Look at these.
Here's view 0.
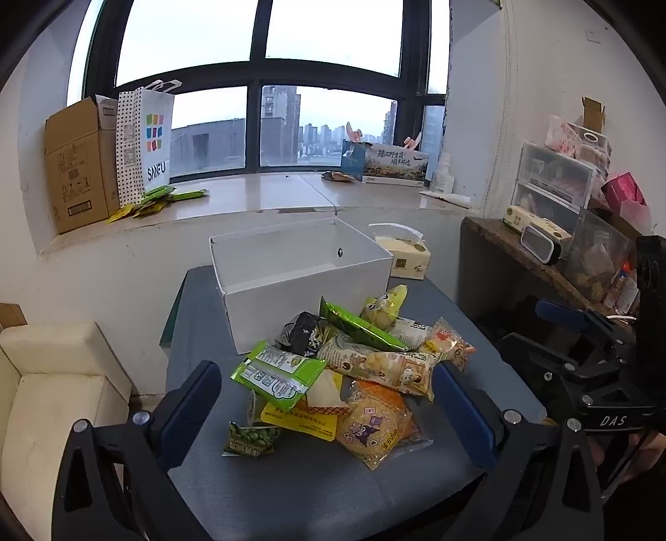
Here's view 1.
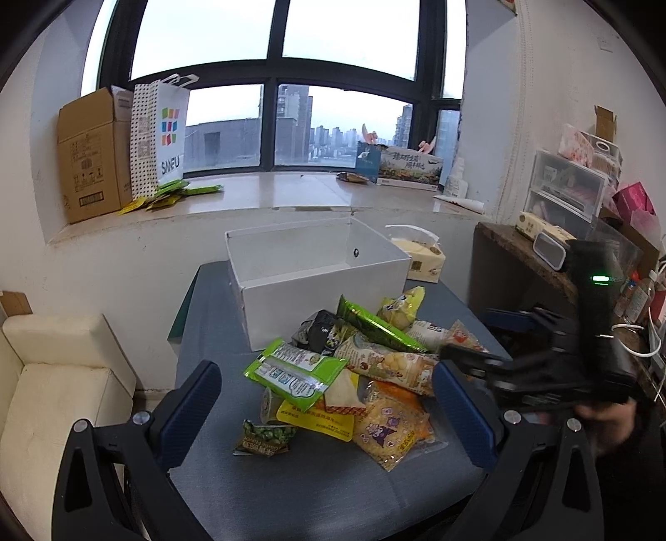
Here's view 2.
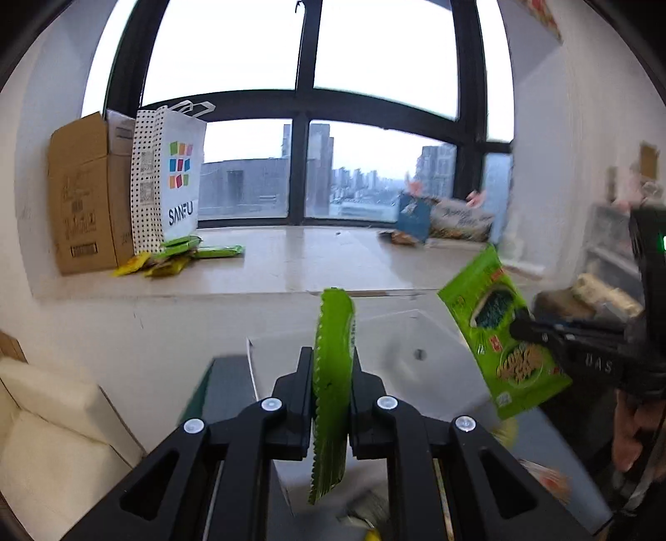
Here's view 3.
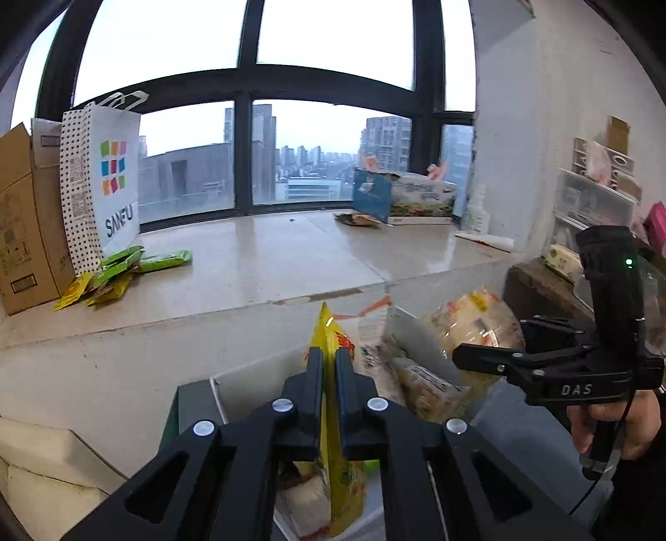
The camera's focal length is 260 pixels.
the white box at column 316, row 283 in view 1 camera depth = 35.8 centimeters
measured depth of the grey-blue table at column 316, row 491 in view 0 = 22.1 centimeters
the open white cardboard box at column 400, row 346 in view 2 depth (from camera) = 44.0 centimeters
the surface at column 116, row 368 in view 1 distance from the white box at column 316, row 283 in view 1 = 77.4 centimeters
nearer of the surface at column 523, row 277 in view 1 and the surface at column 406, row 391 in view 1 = The surface at column 406, row 391 in view 1
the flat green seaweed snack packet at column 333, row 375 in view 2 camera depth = 7.7 centimeters
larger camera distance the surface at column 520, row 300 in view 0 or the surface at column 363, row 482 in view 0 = The surface at column 520, row 300 in view 0
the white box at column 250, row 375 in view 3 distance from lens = 27.4 centimeters
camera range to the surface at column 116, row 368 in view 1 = 60.0 centimeters
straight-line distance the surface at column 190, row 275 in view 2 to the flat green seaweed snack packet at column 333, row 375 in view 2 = 48.3 centimeters
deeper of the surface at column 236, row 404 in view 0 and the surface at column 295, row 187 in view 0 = The surface at column 295, row 187 in view 0
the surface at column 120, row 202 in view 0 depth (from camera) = 59.3 centimeters
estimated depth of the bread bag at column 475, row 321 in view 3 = 17.3 centimeters
